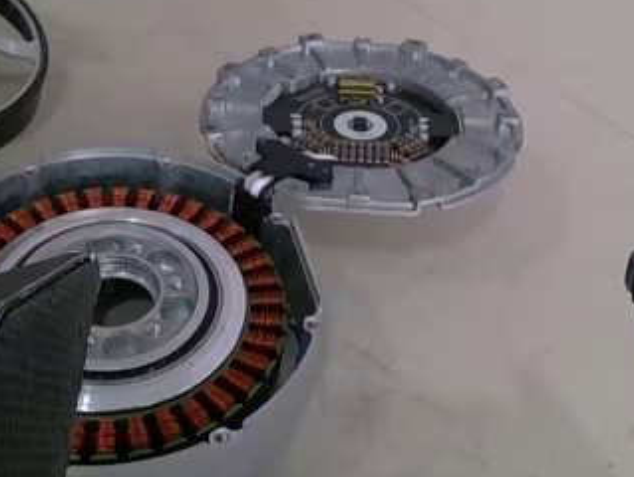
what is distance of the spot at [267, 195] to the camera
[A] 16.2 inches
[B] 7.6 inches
B
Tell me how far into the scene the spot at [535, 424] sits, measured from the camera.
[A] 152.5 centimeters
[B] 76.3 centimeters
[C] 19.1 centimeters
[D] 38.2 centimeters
C
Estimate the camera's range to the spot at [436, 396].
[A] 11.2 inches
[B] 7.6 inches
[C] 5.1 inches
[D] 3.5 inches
B
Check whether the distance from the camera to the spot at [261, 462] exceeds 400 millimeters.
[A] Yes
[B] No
B
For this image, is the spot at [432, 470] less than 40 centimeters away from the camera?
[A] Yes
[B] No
A
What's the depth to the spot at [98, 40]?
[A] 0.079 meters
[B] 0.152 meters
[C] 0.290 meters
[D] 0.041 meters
C
